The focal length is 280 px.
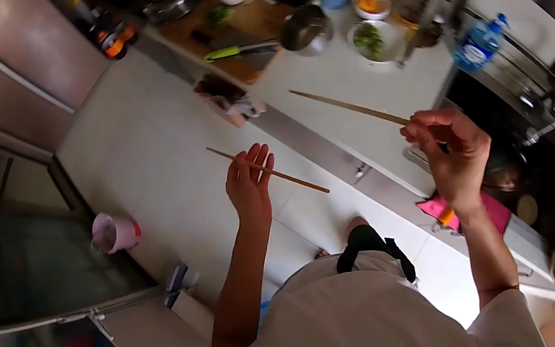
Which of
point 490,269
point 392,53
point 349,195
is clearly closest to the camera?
point 490,269

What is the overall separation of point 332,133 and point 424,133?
499 millimetres

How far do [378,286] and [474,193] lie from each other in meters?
0.210

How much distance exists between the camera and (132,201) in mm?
1690

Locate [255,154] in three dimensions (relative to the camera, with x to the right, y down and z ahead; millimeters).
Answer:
(-41, -35, 506)

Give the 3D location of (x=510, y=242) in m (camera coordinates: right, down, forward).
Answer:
(0.710, 0.234, 0.611)

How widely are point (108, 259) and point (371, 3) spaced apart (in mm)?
1941

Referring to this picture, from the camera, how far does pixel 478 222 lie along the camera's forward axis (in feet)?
0.862

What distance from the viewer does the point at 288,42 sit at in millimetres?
783

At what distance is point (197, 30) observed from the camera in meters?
0.846

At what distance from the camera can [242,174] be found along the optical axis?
47.6 cm

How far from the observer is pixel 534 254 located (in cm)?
57.7

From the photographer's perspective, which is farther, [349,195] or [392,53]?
[349,195]

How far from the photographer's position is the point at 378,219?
141.7 cm

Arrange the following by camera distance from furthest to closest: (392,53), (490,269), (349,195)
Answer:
(349,195)
(392,53)
(490,269)

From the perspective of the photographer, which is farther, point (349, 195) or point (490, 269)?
point (349, 195)

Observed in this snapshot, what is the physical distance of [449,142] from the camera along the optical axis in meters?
0.277

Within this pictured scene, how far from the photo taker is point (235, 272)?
43.0cm

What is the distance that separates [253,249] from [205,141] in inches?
70.79

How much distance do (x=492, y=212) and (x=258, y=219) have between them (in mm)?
695

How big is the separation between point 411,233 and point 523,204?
0.697 metres

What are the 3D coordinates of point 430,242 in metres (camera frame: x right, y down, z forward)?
(0.836, 0.403, 1.339)
